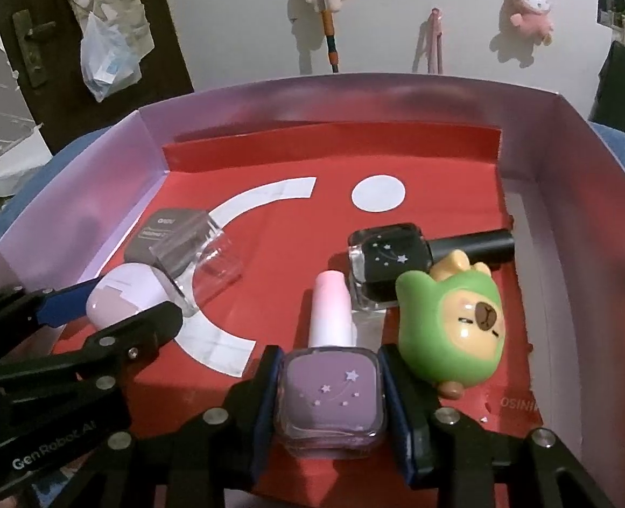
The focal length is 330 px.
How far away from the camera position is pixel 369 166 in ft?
0.69

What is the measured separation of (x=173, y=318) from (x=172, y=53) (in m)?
1.47

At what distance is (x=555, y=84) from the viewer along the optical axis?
951 millimetres

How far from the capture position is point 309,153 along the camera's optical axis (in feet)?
0.73

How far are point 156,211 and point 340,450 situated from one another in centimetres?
18.2

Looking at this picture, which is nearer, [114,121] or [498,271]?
[498,271]

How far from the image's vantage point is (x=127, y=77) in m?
0.83

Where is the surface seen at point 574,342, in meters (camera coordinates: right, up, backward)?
(0.116, -0.038, -0.109)

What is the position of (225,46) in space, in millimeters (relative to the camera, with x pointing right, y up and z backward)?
(-386, 902, -1191)

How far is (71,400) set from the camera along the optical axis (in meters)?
0.07

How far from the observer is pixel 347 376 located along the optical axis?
101 millimetres

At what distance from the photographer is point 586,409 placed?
85 mm

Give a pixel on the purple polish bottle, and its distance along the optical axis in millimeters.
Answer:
(331, 396), 96 millimeters

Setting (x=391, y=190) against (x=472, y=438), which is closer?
(x=472, y=438)

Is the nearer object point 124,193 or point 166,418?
point 166,418

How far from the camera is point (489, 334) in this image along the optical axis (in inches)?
3.64

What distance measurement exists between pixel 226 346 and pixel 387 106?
0.541ft

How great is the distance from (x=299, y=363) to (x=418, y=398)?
4.3cm
